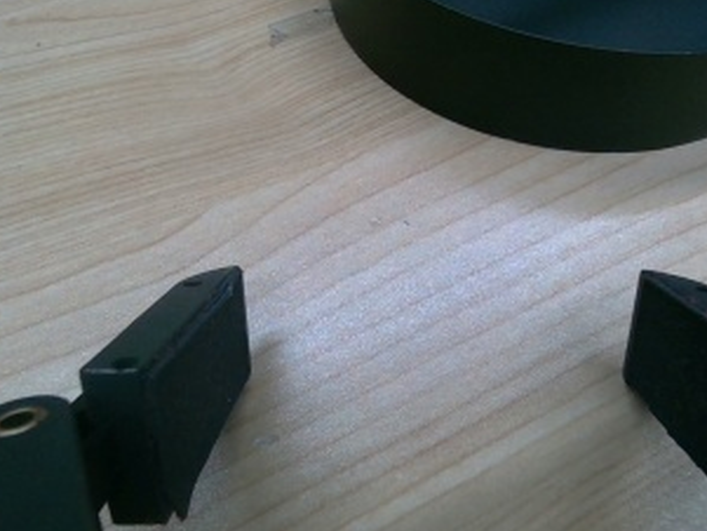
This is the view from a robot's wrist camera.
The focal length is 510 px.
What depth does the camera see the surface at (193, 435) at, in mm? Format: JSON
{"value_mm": 71}
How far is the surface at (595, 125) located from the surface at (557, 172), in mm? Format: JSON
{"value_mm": 14}
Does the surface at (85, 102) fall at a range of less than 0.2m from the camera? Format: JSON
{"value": true}
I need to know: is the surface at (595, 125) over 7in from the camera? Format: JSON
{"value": false}
